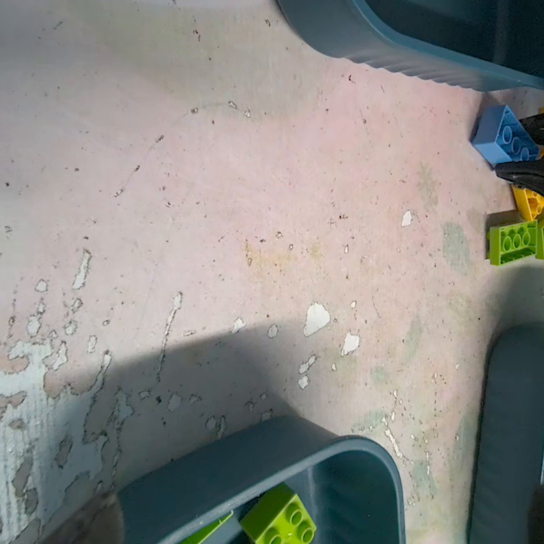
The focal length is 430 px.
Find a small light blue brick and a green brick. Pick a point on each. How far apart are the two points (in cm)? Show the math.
Small light blue brick: at (502, 140), depth ~ 34.4 cm
Green brick: at (278, 522), depth ~ 24.3 cm
Gap across the image ~ 28.3 cm
Depth gap = 34.4 - 24.3 = 10.1 cm
Straight-line distance = sqrt(gap across the image**2 + depth gap**2) = sqrt(28.3**2 + 10.1**2) = 30.0 cm
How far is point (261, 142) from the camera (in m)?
0.238
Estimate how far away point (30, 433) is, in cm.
18.4
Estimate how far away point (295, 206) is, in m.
0.256
